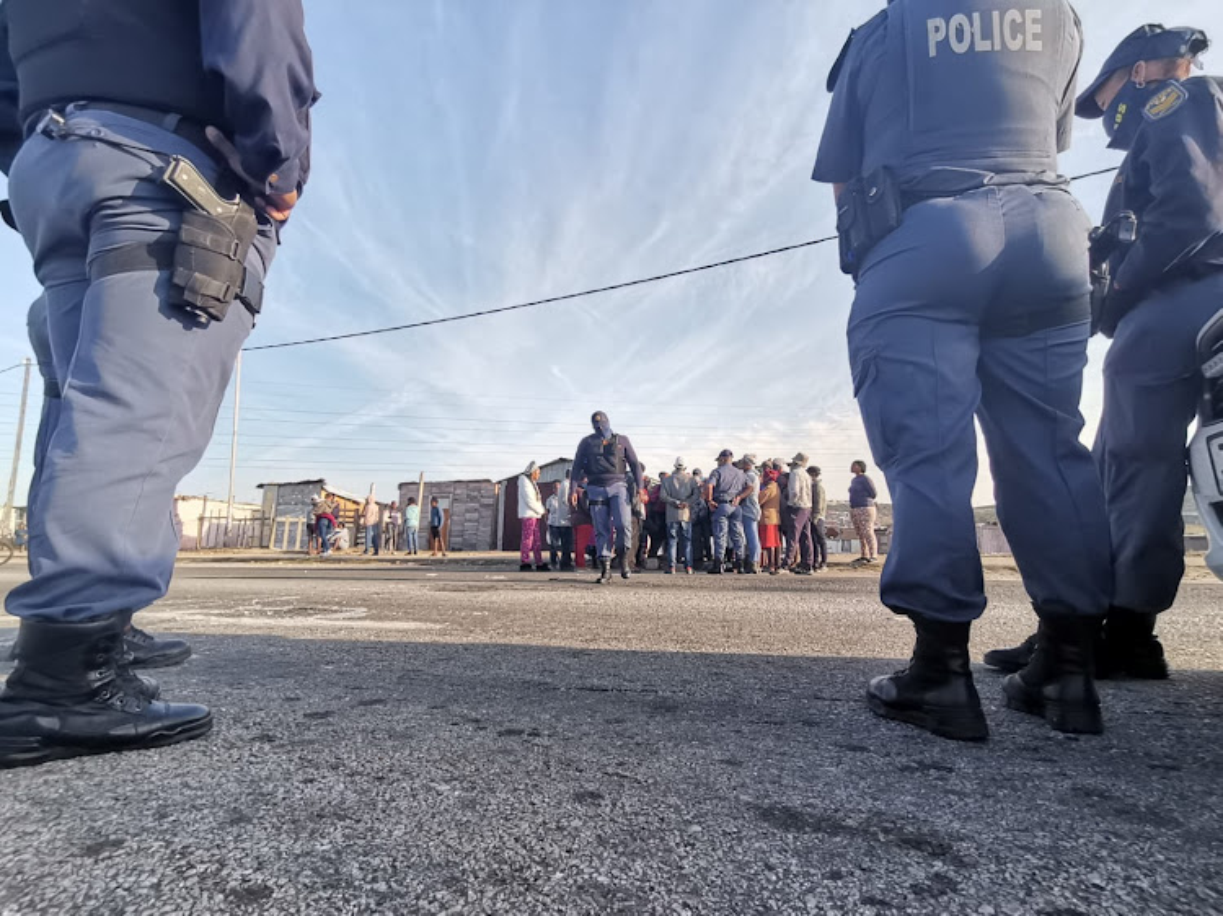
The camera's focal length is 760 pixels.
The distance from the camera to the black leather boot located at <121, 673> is 39.6 inches.
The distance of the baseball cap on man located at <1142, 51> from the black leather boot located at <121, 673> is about 78.6 inches.
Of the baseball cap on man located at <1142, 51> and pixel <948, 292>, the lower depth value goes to pixel <948, 292>.
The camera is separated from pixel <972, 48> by 45.4 inches.
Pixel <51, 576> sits 38.1 inches from the camera.
